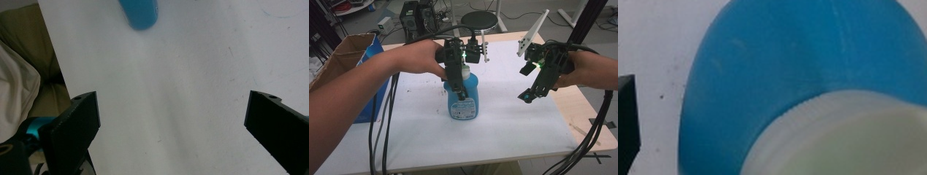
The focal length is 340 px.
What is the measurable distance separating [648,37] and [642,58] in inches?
0.54

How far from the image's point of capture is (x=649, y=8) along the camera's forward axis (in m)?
0.205

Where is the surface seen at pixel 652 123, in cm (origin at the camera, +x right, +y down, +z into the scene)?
(-8.0, 2.4, 21.8)

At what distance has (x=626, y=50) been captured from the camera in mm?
207

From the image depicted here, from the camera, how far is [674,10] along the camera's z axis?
0.208 m

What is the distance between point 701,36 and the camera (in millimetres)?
214

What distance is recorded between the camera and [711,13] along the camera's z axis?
8.37 inches

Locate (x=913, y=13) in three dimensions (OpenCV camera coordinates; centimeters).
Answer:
(9.2, -4.9, 23.5)

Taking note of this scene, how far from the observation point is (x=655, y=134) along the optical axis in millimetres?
219

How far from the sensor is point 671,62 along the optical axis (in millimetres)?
213

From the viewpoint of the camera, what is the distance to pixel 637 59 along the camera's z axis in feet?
0.686

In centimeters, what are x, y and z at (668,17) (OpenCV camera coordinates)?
(-6.6, -4.5, 20.8)

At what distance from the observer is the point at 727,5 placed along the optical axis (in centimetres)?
10.2
